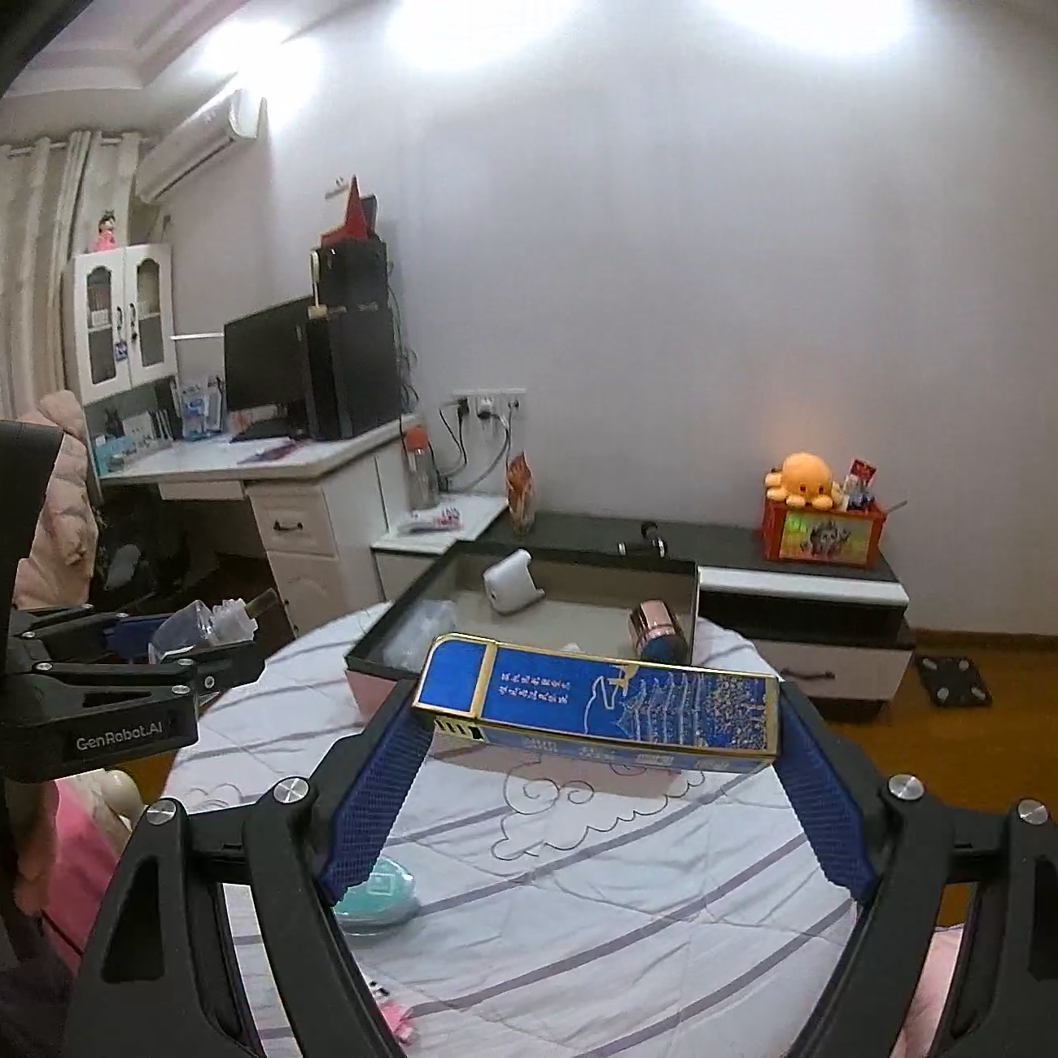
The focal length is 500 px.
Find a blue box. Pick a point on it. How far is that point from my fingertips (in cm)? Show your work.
Where the fingertips would meet: pixel (598, 696), depth ≈ 12.9 cm
Blue box: pixel (609, 710), depth ≈ 10.2 cm
Forward = object depth − fingertip depth = 10.2 − 12.9 = -2.7 cm
Right of the fingertips ≈ 0.2 cm
Down from the fingertips ≈ -0.4 cm
Total distance = √(forward² + right² + down²) = √((-2.7)² + 0.2² + (-0.4)²) = 2.7 cm
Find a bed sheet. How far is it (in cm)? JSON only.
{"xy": [636, 912], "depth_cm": 24.1}
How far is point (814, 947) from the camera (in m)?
0.205
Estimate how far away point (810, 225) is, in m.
1.070
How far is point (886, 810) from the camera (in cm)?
6.7
